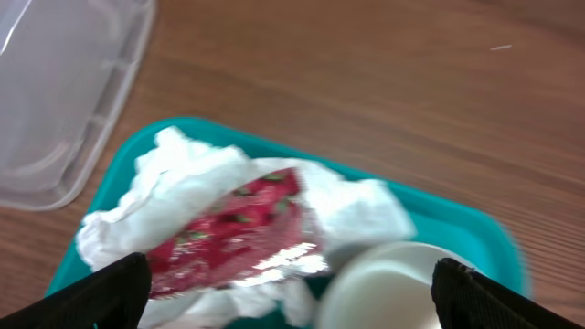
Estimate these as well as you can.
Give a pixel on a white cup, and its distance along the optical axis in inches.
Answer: column 388, row 288, 6 inches
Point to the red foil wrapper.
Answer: column 229, row 229
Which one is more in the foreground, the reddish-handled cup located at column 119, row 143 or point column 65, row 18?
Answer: I don't see a reddish-handled cup.
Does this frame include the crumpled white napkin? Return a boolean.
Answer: True
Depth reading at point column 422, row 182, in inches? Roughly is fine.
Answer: Roughly 10 inches from the viewpoint.
